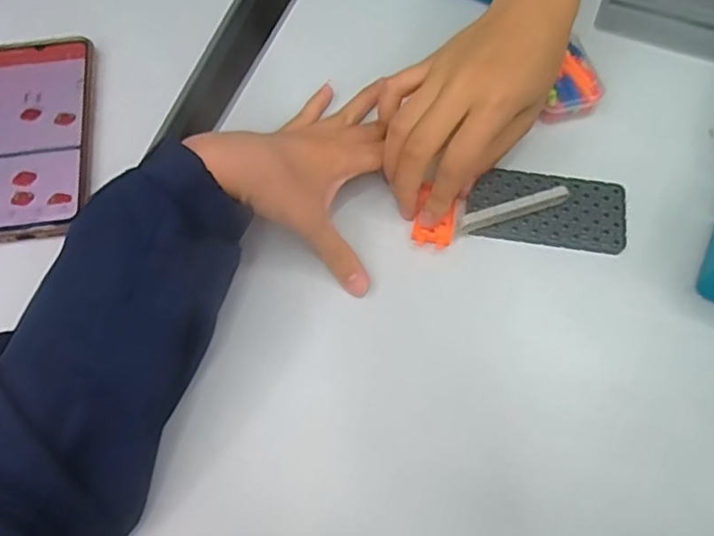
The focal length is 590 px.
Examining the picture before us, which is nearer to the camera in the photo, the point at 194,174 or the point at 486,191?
the point at 194,174

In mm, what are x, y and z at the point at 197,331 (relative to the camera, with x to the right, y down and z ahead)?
(-87, 35, 313)

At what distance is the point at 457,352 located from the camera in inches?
14.02

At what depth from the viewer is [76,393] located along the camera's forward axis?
277 mm

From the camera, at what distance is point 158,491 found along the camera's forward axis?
31.5cm

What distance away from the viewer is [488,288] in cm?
36.8

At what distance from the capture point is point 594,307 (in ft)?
1.183

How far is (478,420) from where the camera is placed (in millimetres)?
343

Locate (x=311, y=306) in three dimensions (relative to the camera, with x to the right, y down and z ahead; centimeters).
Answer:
(-2.8, 2.4, 35.8)

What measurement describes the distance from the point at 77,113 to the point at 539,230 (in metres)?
0.323

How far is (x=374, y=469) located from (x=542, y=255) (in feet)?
0.553

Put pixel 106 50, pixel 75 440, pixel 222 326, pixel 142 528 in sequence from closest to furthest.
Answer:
pixel 75 440 → pixel 142 528 → pixel 222 326 → pixel 106 50

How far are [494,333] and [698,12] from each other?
317 millimetres

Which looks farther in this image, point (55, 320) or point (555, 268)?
point (555, 268)

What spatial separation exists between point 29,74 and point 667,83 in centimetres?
46.1

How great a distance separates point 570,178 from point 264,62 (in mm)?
240

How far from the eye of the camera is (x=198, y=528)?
31.0cm

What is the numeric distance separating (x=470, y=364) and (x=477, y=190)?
11.6 centimetres

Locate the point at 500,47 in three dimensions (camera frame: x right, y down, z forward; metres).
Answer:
(0.083, -0.127, 0.345)

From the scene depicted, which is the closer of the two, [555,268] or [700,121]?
[555,268]

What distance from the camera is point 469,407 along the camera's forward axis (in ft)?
1.133

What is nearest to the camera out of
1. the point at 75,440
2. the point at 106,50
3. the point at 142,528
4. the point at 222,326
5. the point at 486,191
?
the point at 75,440

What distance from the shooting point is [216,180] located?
0.303 metres
